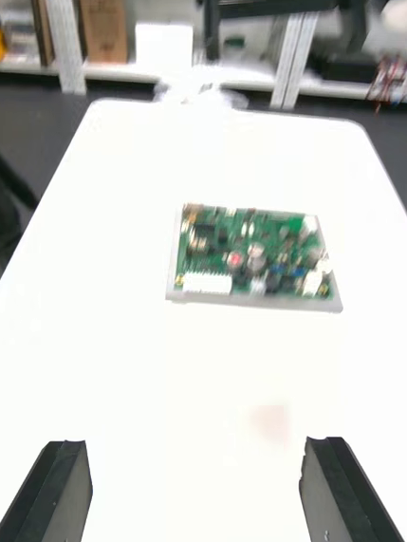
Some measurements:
How much depth separates the point @ (x=249, y=256) from the spot at pixel (x=132, y=45)? A rough figure will do.
Answer:
210 cm.
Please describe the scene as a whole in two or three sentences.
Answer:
A white table with rounded corners fills most of the view, and a green circuit board populated with electronic components lies on it in a grey base. Two dark gripper fingers are visible at the bottom corners. Behind the table are a dark floor, metal frame posts, and a blurred shelf area holding a brown box and other items.
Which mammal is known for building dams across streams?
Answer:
The beaver is known for building dams across streams.
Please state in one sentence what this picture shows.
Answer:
The picture shows a green circuit board on a grey base, resting on a white tabletop in front of a gripper.
